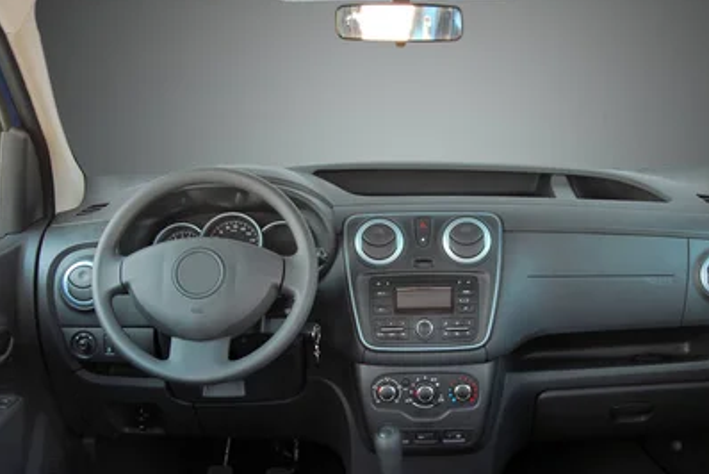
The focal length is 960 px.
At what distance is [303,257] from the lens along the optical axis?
2022 millimetres

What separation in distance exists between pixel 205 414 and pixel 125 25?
2685 mm

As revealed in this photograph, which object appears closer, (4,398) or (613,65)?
(4,398)

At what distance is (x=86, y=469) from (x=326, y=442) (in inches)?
26.0

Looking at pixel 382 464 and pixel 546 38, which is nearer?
pixel 382 464

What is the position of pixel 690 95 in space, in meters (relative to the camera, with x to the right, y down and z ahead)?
(1.64, -0.69, 4.62)

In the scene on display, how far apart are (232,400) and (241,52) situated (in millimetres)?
2553

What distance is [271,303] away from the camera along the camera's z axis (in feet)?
6.74

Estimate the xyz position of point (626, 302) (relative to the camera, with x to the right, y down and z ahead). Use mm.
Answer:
(681, 162, 2358)

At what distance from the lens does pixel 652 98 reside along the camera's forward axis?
4661 millimetres

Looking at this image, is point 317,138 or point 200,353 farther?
point 317,138

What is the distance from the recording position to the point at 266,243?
2.36 meters

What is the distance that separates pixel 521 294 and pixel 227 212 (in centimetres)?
74

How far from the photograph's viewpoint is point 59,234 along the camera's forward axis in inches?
96.9

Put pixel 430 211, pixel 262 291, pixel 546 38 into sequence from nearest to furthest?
1. pixel 262 291
2. pixel 430 211
3. pixel 546 38

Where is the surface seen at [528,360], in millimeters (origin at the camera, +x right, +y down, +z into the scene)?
(460, 328, 2500)

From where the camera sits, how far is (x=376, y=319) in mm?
2322

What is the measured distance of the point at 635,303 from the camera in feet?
7.74

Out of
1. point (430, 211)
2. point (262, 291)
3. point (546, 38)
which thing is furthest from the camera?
point (546, 38)

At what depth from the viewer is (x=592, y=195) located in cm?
277

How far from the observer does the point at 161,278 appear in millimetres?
2043

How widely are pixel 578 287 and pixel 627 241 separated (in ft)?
0.57

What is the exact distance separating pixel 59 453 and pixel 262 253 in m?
0.90
